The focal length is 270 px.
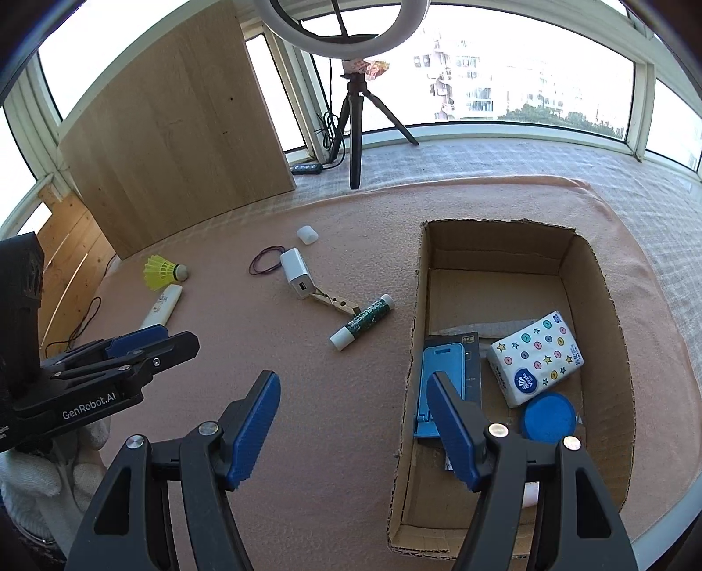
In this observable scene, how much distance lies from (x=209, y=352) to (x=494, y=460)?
0.313m

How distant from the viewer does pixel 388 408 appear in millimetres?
214

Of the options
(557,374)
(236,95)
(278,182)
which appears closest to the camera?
(557,374)

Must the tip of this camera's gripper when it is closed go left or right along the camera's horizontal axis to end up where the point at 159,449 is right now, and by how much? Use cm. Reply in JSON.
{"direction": "left", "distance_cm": 6.4}

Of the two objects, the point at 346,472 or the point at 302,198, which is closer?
the point at 346,472

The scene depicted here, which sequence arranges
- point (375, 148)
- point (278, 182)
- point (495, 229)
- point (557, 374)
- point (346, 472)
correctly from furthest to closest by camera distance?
point (375, 148), point (278, 182), point (495, 229), point (346, 472), point (557, 374)

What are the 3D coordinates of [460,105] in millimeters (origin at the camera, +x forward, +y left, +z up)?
(432, -234, 430)

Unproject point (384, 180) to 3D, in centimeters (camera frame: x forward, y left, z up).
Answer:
(40.7, -5.2, 20.2)

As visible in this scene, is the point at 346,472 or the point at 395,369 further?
the point at 395,369

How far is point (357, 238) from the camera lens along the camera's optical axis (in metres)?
0.337

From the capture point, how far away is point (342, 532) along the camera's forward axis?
16.1cm

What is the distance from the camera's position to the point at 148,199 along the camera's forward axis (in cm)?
43.4

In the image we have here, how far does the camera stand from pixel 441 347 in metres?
0.216

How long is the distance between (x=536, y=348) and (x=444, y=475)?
121 mm

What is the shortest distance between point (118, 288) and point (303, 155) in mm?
531

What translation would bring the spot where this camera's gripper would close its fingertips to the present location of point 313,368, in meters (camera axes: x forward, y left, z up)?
(0.122, 0.038, -0.024)

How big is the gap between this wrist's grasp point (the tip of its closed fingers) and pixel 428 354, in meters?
0.107

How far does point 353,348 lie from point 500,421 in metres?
0.147

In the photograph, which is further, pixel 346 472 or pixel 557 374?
pixel 346 472

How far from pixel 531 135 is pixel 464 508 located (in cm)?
67.7

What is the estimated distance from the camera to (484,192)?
0.338 metres

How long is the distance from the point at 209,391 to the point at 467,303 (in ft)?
0.942

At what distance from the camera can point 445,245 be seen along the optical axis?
250 millimetres

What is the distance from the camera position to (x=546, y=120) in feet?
1.336

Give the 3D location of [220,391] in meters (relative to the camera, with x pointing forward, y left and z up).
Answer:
(0.259, 0.143, -0.093)

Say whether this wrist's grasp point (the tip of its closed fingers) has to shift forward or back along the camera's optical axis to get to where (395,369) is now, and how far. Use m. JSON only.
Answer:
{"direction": "forward", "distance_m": 0.104}

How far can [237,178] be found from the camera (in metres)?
0.430
